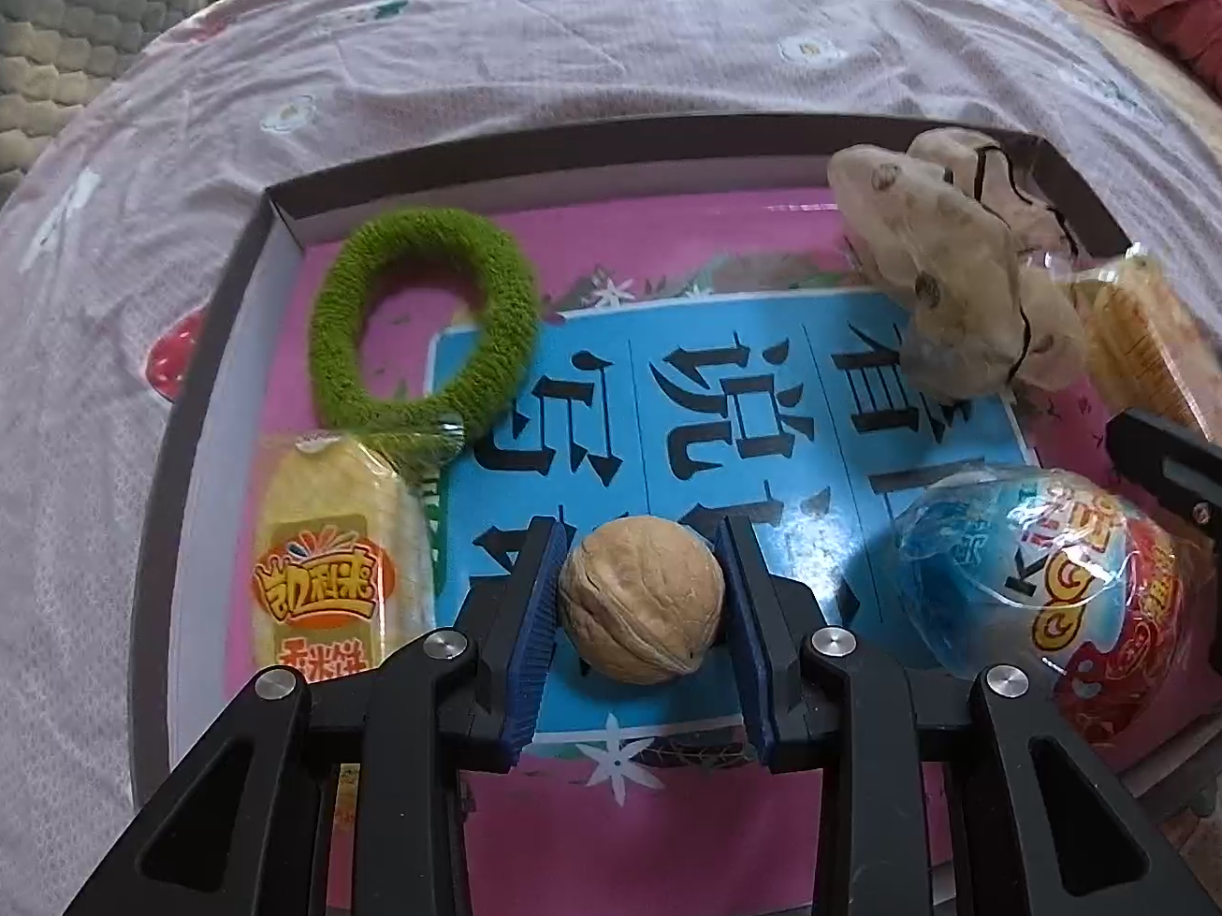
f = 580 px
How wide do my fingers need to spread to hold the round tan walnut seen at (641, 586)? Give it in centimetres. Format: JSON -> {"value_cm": 3.0}
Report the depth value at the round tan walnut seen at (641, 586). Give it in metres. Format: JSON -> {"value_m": 0.097}
